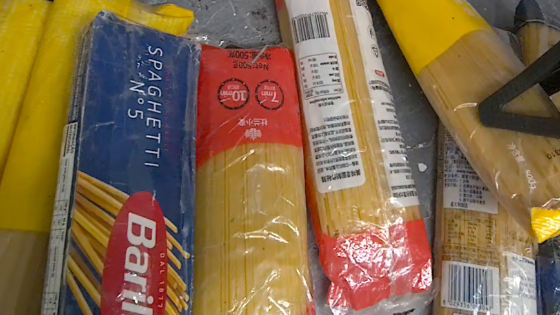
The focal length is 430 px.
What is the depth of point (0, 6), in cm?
26.6
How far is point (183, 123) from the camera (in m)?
0.259
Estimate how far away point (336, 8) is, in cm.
33.4
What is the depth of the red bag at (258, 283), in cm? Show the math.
Actual size ≈ 7.1 cm
Edge pixels: (194, 282), (311, 284)
Size in pixels = √((311 − 194)² + (284 − 282)²) = 117 px
Depth = focal length × actual size ÷ size in pixels = 430 × 7.1 ÷ 117 = 26.1 cm
